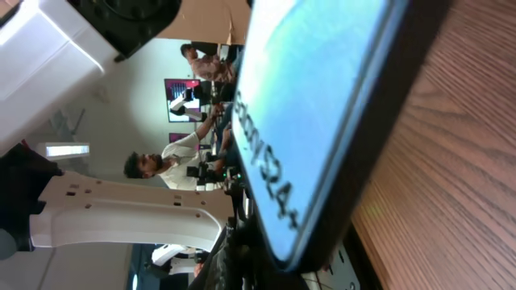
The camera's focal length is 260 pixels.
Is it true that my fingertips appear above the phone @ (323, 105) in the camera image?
no
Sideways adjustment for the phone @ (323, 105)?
right by 1.2 centimeters
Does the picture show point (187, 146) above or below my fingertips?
above
